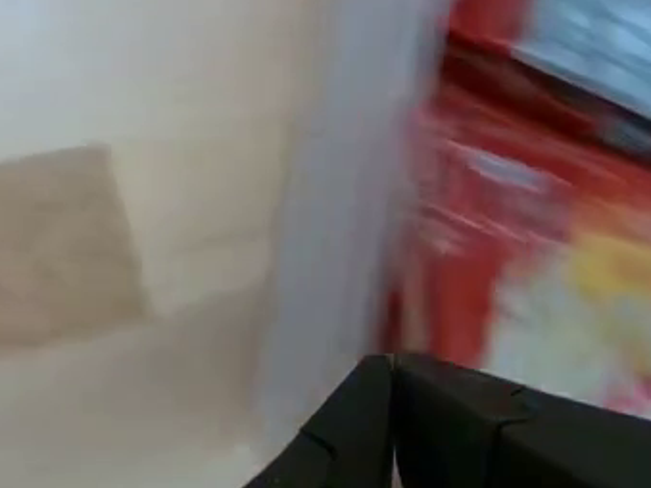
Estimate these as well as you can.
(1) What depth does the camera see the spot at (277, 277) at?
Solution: about 186 mm
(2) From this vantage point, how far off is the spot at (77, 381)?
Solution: about 161 mm
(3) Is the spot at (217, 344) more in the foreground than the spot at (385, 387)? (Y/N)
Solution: N
